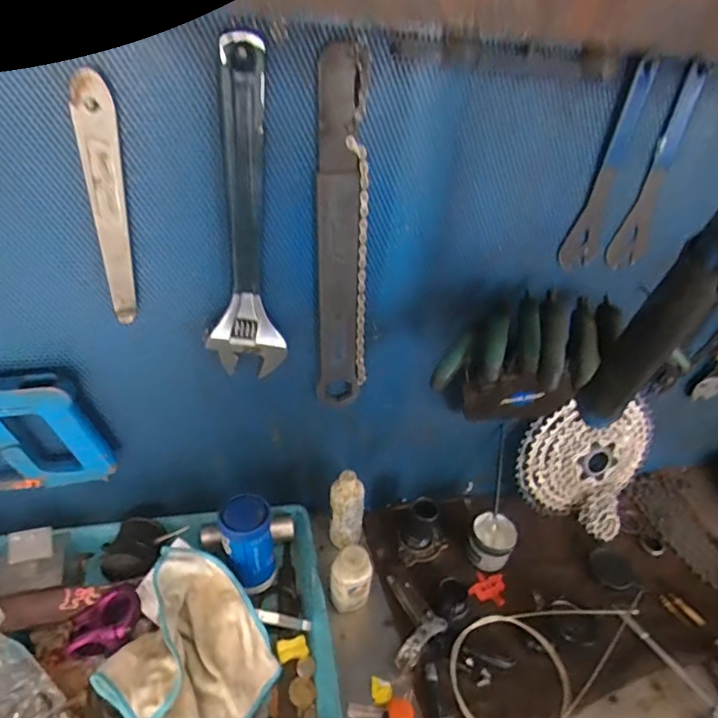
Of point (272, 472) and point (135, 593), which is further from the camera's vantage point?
point (272, 472)

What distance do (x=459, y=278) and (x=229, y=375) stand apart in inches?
9.79

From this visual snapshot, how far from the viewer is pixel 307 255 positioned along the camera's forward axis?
1.648 ft

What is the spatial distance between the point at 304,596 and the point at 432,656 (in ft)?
0.500

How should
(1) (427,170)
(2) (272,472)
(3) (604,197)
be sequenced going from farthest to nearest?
(2) (272,472) → (3) (604,197) → (1) (427,170)

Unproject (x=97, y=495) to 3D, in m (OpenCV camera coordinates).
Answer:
(-0.300, 0.157, 0.625)

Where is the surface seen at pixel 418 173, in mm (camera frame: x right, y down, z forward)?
(53, -164, 481)

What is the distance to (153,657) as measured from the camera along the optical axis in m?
0.514

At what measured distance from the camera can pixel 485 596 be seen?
649 millimetres

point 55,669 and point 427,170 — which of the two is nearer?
point 427,170

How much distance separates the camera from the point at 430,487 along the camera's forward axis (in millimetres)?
763

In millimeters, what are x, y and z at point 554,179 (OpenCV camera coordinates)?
(186, -171, 518)

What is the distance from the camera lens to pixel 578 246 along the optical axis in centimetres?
55.7

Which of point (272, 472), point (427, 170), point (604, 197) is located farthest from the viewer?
point (272, 472)

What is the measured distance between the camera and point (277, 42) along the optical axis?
39.3 centimetres

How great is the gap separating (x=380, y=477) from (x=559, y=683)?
0.300 meters

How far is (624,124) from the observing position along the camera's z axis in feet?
1.603

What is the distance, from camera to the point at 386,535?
68.7 cm

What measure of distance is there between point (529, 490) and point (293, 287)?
0.431m

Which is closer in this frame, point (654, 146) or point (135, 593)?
point (654, 146)

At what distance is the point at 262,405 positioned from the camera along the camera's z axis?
0.583 metres

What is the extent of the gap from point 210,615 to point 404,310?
0.365 meters

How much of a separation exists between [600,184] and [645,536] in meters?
0.490
